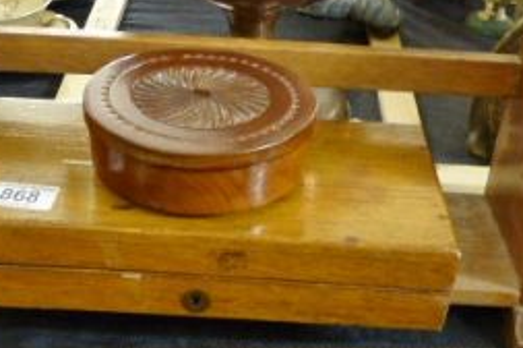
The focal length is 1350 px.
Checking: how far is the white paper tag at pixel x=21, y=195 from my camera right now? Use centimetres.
The white paper tag at pixel x=21, y=195 sits about 74.7 centimetres away.
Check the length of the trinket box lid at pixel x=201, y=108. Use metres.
About 0.126 metres, I think.
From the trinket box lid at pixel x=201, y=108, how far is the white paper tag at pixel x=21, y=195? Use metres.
About 0.111 metres.
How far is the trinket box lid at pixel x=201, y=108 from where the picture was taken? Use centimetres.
I'd say 73.4 centimetres.
